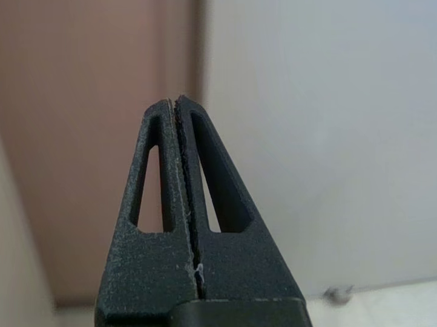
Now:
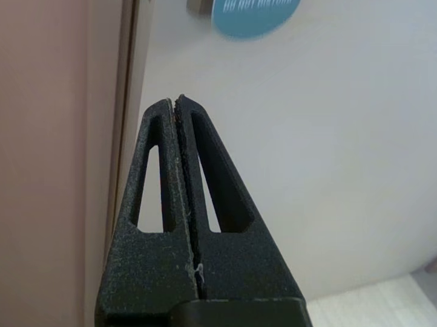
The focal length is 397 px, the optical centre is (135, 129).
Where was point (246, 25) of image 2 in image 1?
out of view
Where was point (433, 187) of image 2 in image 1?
out of view
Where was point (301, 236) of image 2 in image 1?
[409, 168]
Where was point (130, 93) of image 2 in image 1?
out of view
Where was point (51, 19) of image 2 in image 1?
out of view
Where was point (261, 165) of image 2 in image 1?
[353, 50]
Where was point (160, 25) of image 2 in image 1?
out of view
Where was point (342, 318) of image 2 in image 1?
out of view
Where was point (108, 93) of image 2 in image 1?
out of view
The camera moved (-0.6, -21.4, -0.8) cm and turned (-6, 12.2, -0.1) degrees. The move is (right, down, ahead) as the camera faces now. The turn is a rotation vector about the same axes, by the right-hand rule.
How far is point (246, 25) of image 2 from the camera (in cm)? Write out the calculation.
Match in image 1: out of view, so can't triangulate
Depth ≈ 33.6 cm
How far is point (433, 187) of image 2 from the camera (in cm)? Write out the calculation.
Match in image 1: out of view, so can't triangulate
Depth ≈ 76.4 cm
